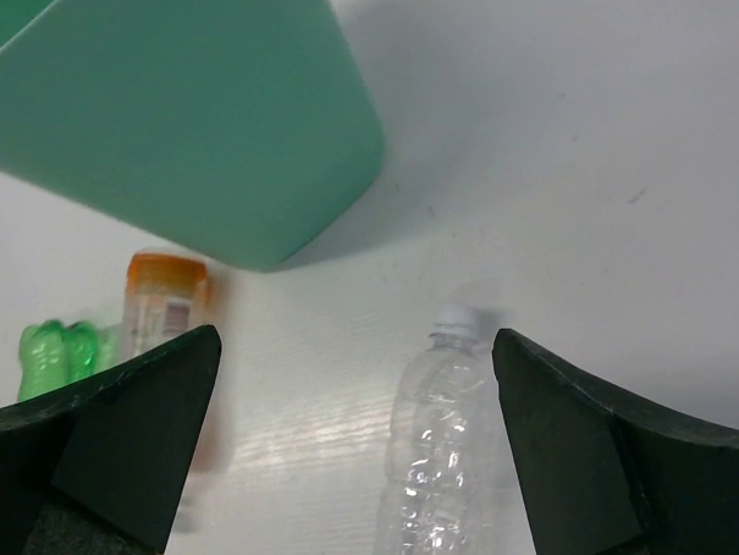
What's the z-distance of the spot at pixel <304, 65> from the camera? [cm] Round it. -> 27 centimetres
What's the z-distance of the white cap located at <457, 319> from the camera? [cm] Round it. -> 31 centimetres
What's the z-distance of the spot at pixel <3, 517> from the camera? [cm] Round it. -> 7 centimetres
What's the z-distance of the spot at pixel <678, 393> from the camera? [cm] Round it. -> 29 centimetres
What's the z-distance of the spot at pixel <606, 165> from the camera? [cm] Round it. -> 35 centimetres
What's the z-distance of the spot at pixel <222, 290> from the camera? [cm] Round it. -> 43 centimetres
